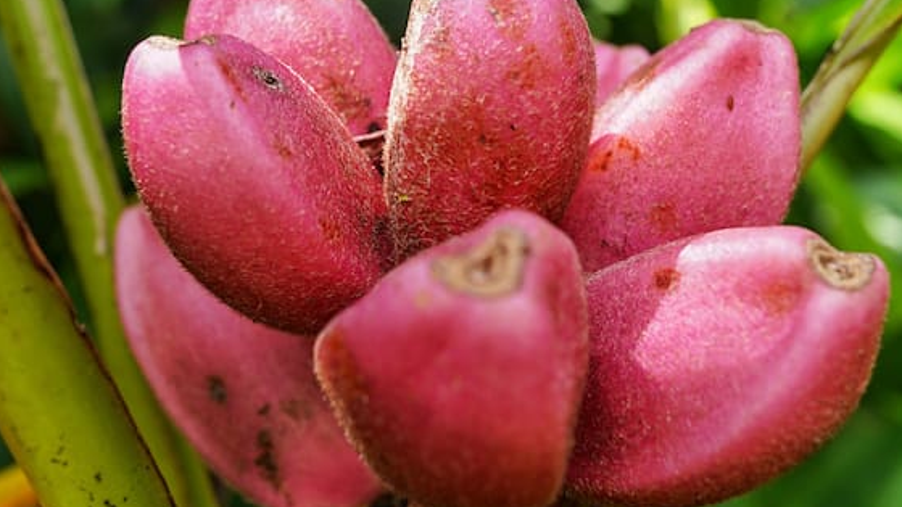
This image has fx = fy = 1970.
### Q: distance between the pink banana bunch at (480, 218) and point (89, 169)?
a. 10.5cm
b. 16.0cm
b

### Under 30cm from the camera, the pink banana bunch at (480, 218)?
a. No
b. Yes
a

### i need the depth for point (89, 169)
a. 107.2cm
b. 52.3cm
b

